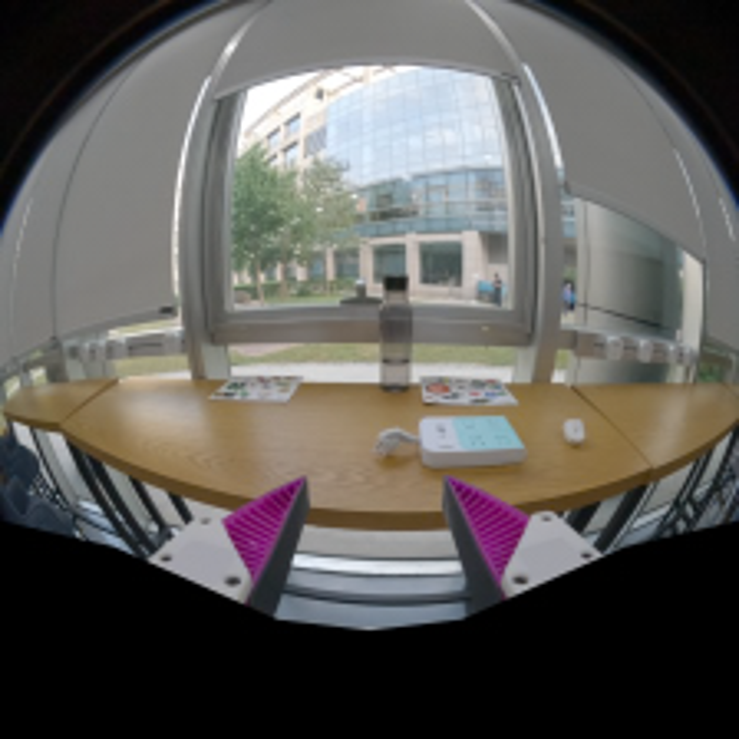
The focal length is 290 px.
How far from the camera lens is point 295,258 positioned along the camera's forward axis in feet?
2.384

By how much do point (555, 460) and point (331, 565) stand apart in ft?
3.690

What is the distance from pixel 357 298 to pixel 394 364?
22.3 cm

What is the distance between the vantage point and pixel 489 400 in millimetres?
578

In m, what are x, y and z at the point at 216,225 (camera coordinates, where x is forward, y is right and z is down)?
(0.670, -0.444, -0.411)

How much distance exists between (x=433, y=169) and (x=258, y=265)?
54.8 cm

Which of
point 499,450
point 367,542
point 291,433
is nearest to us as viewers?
point 499,450

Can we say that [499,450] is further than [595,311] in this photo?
No

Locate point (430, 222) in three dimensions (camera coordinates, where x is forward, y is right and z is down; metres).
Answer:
(0.662, 0.155, -0.374)

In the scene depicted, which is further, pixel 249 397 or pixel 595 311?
pixel 595 311

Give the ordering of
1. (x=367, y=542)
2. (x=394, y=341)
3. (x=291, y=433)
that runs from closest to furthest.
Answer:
(x=291, y=433), (x=394, y=341), (x=367, y=542)

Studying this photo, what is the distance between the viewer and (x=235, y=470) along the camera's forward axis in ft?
1.246

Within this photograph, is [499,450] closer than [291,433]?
Yes

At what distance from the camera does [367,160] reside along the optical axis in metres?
0.614

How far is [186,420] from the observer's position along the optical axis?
0.509 metres

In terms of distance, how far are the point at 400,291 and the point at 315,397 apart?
0.952ft

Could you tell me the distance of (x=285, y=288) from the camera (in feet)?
2.484

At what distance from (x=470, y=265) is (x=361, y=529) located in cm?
65.5

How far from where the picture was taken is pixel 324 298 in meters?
0.756

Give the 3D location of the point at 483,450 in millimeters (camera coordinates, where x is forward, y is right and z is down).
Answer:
(370, 158, 114)

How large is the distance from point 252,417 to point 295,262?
0.434 metres

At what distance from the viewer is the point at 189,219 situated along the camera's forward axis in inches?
23.52

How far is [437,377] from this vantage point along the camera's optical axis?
0.698 meters
